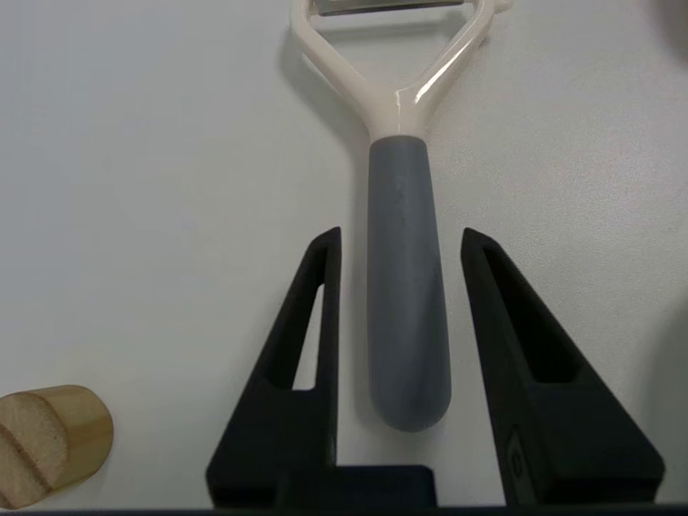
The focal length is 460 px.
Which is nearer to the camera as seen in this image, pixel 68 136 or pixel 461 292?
pixel 461 292

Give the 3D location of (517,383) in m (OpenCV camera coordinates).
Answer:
(0.030, 0.021, 0.077)

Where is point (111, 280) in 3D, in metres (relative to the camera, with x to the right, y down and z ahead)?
(-0.081, 0.008, 0.166)

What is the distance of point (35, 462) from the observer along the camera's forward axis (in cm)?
13.7

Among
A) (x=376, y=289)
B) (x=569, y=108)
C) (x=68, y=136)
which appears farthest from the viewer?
(x=68, y=136)

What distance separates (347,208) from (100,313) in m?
0.093

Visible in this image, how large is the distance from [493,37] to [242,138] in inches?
3.75

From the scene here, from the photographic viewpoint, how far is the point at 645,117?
14.7 cm

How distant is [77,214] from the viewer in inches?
6.77

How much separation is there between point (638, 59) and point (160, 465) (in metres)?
0.209

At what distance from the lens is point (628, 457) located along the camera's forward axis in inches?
2.45

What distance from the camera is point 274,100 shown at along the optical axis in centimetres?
16.8

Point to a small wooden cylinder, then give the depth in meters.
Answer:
[39, 444], 0.138 meters

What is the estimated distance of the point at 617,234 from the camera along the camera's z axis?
0.143 m

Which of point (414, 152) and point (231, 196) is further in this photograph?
point (231, 196)

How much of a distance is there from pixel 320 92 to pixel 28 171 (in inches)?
4.44

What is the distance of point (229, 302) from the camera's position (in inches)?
6.23

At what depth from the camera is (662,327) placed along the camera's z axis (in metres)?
0.137
